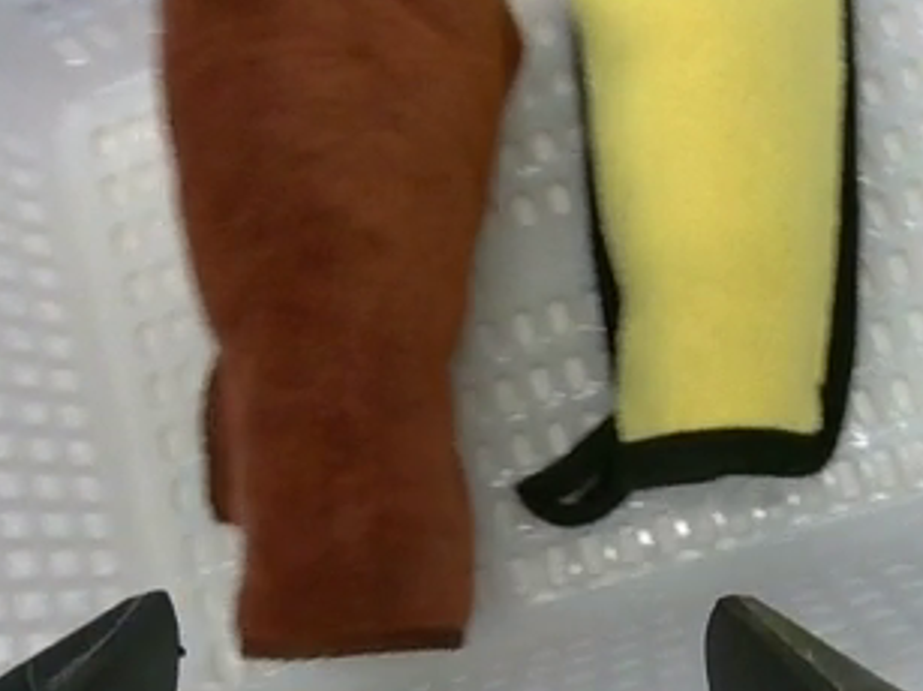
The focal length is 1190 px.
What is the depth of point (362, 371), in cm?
26.2
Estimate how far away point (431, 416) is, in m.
0.268
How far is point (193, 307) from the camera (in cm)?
33.9
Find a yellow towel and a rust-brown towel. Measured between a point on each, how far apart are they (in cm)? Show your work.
Yellow towel: pixel (714, 109), depth ≈ 26.2 cm
Rust-brown towel: pixel (338, 253), depth ≈ 26.2 cm
Difference in the image plane ≈ 8.9 cm
Depth difference = 26.2 - 26.2 = 0.0 cm
Total distance = √(difference in the image plane² + depth difference²) = √(8.9² + 0.0²) = 8.9 cm
